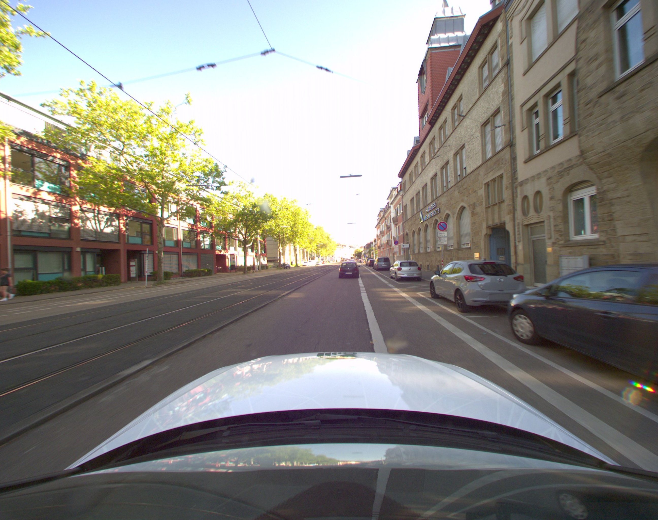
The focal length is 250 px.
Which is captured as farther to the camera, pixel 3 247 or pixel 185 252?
pixel 185 252

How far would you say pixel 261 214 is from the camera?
32.9 m

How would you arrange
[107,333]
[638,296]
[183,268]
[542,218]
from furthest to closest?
[183,268], [542,218], [107,333], [638,296]

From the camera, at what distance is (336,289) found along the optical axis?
41.2ft

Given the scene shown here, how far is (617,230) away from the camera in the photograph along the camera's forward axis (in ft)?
22.0

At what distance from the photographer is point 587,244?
25.7 feet

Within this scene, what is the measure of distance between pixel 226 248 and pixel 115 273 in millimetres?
19190

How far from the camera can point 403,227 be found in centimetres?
3585

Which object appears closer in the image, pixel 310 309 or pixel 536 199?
pixel 310 309

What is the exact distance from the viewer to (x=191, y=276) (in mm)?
29727

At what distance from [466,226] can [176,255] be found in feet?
101

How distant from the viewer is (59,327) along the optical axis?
239 inches

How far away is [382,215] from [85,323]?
5816 cm

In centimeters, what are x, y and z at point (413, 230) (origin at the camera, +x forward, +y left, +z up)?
(3045, -993, 336)

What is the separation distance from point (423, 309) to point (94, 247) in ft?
84.7

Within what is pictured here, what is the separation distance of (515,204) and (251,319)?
12.2 meters

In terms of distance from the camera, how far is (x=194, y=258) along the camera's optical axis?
33.1 meters

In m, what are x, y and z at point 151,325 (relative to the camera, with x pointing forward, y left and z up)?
(5.71, 4.22, -1.54)

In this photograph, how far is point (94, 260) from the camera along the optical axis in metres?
20.4

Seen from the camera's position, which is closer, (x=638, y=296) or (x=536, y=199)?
(x=638, y=296)

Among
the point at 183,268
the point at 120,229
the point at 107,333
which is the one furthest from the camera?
the point at 183,268

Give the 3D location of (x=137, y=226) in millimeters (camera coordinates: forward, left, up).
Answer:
(29601, 23578, 3743)

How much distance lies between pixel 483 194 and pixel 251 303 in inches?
533
